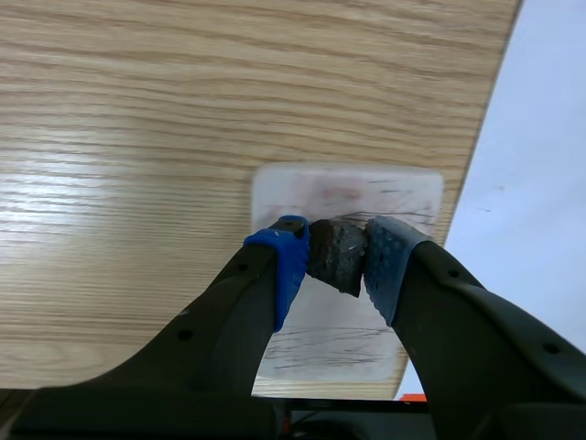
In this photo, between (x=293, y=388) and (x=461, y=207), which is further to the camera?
(x=293, y=388)

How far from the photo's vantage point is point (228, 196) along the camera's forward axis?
12.8 centimetres

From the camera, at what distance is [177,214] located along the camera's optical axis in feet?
0.432

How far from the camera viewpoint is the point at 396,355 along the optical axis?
0.153 metres

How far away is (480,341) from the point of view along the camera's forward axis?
3.37 inches

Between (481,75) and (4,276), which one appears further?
(4,276)

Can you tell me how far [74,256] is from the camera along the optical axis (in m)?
0.140

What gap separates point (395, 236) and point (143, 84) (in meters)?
0.093

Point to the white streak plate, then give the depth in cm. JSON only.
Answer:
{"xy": [348, 188], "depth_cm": 11.4}

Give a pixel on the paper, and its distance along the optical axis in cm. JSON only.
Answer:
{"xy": [540, 137], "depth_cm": 11.9}

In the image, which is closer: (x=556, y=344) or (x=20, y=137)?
(x=556, y=344)

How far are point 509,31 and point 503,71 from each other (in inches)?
0.43

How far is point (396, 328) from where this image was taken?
0.129 metres

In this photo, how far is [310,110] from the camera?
0.113 m

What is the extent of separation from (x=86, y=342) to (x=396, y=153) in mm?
158

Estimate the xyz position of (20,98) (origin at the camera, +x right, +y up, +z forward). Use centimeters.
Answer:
(-8.5, 4.0, 11.0)

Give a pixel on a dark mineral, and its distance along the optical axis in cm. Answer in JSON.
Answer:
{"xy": [334, 261], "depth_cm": 13.9}

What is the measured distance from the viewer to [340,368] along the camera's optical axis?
15.5 centimetres

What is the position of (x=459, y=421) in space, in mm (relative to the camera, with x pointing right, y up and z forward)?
(43, -51, 94)
